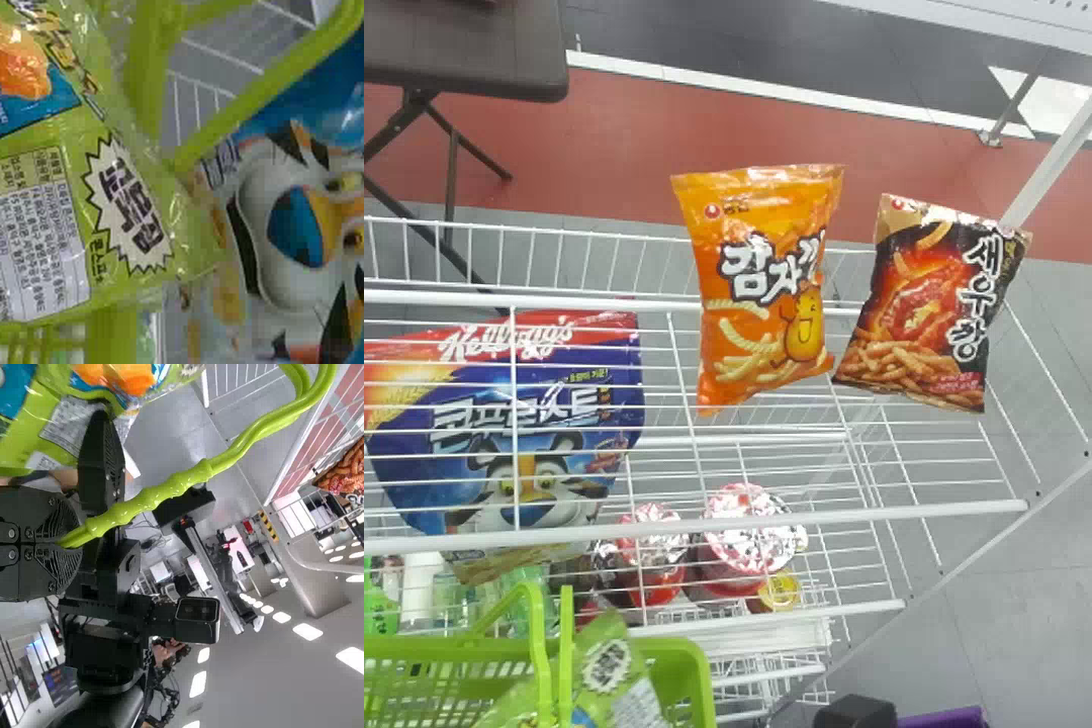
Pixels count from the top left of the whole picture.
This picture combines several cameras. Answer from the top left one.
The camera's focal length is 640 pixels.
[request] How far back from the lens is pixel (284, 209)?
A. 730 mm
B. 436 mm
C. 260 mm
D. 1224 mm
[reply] B
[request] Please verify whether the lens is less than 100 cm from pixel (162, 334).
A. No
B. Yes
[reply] B
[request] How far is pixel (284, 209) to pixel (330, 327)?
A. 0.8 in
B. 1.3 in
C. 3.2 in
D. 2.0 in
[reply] C
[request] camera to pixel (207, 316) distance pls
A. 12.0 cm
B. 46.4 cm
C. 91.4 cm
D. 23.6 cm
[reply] B
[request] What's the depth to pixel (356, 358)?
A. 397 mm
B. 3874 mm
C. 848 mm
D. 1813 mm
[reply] A
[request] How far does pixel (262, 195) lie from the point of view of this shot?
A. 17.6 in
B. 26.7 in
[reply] A
